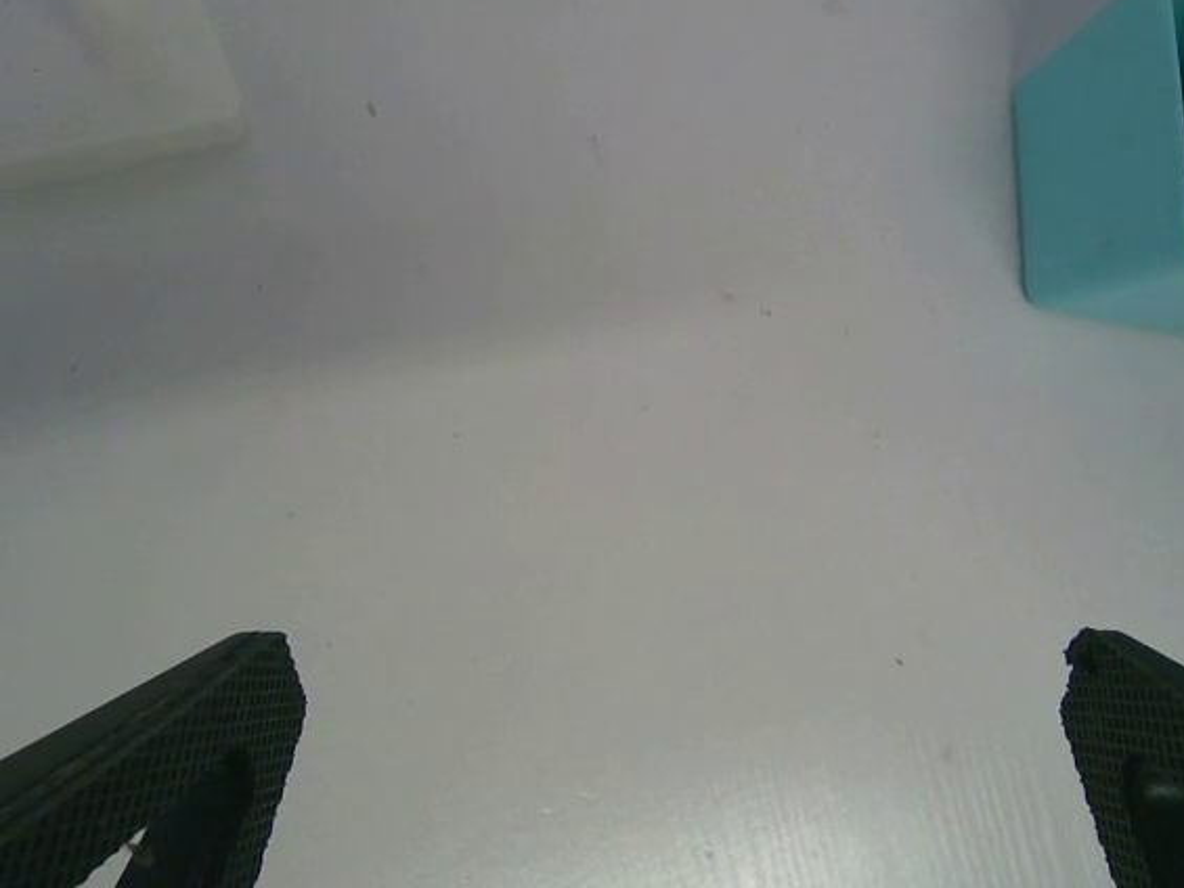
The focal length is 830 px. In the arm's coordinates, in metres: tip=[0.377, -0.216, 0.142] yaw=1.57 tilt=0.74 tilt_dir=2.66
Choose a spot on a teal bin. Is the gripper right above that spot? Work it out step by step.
Teal bin: pixel (1128, 112)
Going straight down, the gripper lands at: (480, 620)
Gap right in the image ≈ 0.189 m
Gap up in the image ≈ 0.152 m
Image right, in the arm's axes = (cos(yaw), sin(yaw)) = (cos(1.57), sin(1.57)) = (0.001, 1.000)
Image up, in the arm's axes = (-sin(yaw), cos(yaw)) = (-1.000, 0.001)
Move = gap right × image right + gap up × image up = 0.189 × (0.001, 1.000) + 0.152 × (-1.000, 0.001) = (-0.152, 0.189) m
New position = tip + move = (0.377, -0.216) + (-0.152, 0.189) = (0.225, -0.027) m
Length of the move = √((-0.152)² + 0.189²) = 0.243 m
Lined up (within 0.02 m)? 0.243 ≥ 0.02, so no
